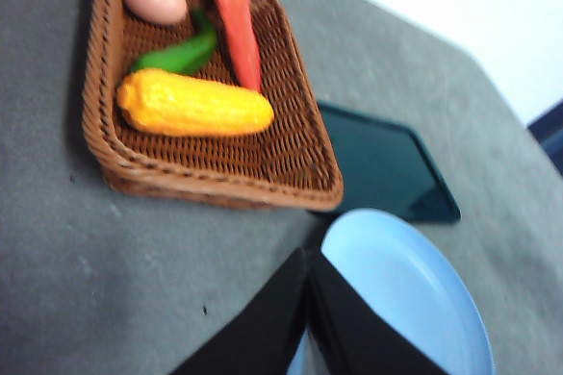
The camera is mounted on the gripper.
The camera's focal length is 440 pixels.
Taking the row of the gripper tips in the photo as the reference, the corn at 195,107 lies above it.
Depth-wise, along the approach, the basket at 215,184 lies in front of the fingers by 15 centimetres.
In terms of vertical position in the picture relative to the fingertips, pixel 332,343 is further down.
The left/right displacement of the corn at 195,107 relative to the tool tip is 8 centimetres to the left.
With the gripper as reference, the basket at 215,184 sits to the left.
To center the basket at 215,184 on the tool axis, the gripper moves 6 centimetres to the left and 4 centimetres down.
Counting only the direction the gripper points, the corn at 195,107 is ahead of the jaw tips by 21 centimetres.
